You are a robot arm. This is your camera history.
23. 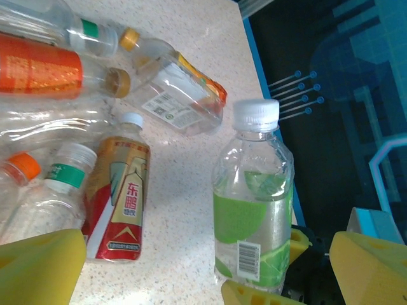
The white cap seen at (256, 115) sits 7 in from the camera.
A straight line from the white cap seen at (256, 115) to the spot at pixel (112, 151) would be 7 in long.
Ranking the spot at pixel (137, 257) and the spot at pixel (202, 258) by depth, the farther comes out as the spot at pixel (202, 258).
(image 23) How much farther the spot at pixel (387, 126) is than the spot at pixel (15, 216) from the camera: 15 in.
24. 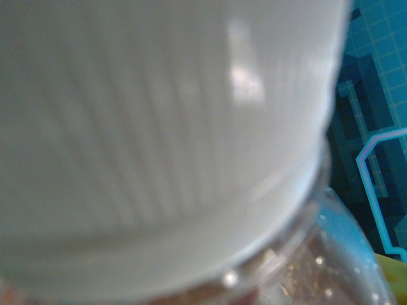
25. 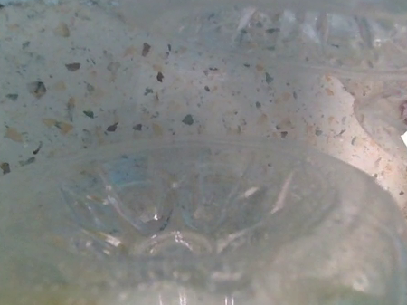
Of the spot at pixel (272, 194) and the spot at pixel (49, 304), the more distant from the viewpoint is the spot at pixel (272, 194).
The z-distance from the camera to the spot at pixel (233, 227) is 4 in.
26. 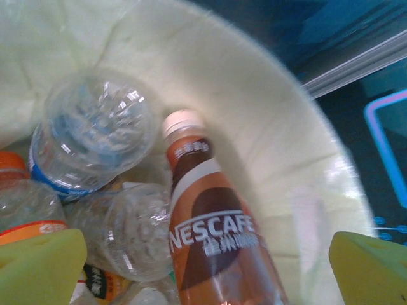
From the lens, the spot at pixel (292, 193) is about 8 in away.
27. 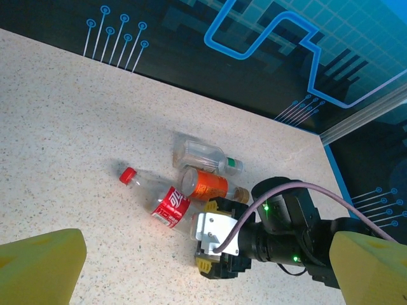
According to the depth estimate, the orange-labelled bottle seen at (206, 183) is 19 in from the camera.
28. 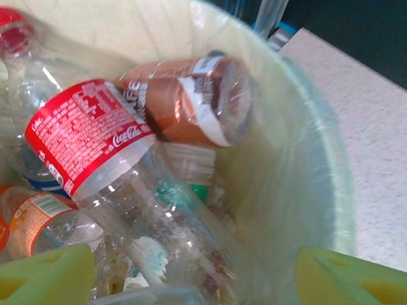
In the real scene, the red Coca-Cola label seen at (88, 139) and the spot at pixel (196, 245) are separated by 3 in, point to point.
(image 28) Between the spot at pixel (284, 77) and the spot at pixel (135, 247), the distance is 5 in.
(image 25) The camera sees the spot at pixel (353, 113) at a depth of 4 in.
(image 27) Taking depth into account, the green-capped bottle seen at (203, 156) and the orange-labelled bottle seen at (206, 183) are 3 in apart.
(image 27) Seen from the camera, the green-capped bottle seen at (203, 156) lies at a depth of 21 in.
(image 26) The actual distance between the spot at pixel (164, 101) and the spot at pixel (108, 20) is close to 3 in.
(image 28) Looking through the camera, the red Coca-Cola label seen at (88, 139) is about 6 in away.
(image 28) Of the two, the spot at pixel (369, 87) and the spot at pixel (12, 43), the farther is the spot at pixel (369, 87).
